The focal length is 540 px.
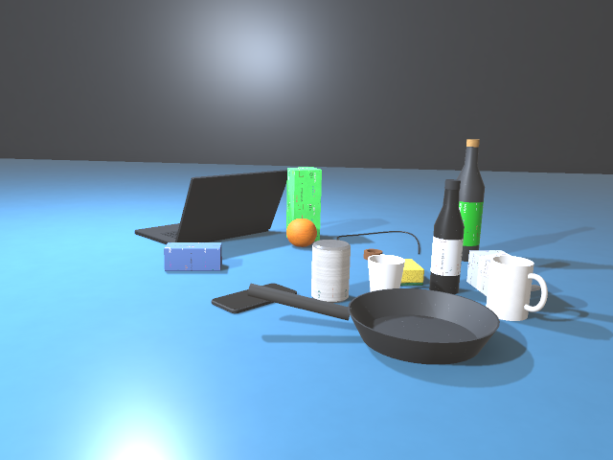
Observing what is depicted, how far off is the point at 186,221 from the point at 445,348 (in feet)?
2.693

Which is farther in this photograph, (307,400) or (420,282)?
(420,282)

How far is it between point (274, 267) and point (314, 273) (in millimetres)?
241

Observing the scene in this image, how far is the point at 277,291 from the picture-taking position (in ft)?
2.922

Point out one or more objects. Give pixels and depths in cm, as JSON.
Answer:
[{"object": "can", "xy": [330, 270], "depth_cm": 101.6}, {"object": "cup", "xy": [385, 272], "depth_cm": 99.9}, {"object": "bottle", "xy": [471, 198], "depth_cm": 132.0}]

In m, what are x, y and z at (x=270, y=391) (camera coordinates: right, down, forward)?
(-0.047, 0.211, 0.703)

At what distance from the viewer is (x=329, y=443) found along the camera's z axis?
0.596 meters

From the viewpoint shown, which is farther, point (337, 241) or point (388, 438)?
point (337, 241)

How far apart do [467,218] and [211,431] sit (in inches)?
36.12

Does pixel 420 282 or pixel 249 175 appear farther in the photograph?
pixel 249 175

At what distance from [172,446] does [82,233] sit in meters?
1.117

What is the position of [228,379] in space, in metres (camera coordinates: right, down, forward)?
(-0.106, 0.203, 0.732)

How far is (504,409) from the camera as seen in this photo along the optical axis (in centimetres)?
67.2

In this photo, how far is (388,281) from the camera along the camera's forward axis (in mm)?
1004

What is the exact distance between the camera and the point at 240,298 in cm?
102.3

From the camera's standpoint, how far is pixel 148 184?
8.499 feet

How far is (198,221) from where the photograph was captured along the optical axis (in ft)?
4.636

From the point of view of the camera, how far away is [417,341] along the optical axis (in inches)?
29.94
